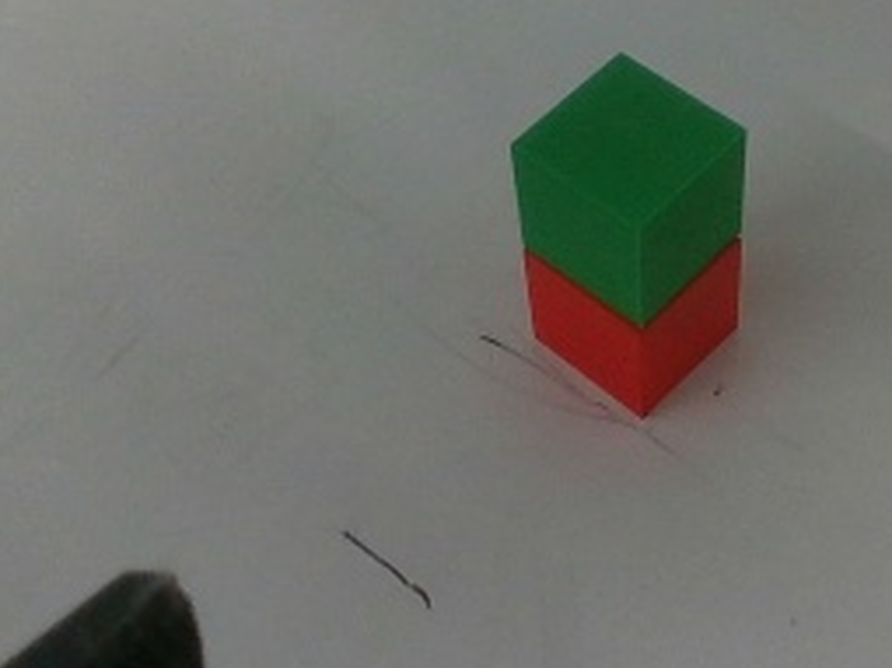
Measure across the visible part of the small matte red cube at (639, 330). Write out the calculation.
Real size ~ 6.7 cm
Endpoints: (536, 336), (735, 326)
Size in the image = sqrt((735 - 536)**2 + (336 - 326)**2) = 199 px
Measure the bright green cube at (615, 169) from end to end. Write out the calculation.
Real size ~ 6.6 cm
Endpoints: (556, 110), (707, 261)
Size in the image = sqrt((707 - 556)**2 + (261 - 110)**2) = 214 px
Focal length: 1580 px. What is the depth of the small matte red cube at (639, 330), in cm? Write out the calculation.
Depth = focal length * real size / size in the image = 1580 * 6.7 / 199 = 53.2 cm
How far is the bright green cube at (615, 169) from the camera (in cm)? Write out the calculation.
Depth = focal length * real size / size in the image = 1580 * 6.6 / 214 = 48.7 cm
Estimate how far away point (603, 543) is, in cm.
49.7
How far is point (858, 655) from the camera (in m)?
0.47
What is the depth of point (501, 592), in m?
0.49
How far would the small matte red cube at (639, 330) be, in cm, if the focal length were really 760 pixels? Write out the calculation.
Depth = focal length * real size / size in the image = 760 * 6.7 / 199 = 25.6 cm
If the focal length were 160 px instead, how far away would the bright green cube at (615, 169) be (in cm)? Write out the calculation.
Depth = focal length * real size / size in the image = 160 * 6.6 / 214 = 4.9 cm
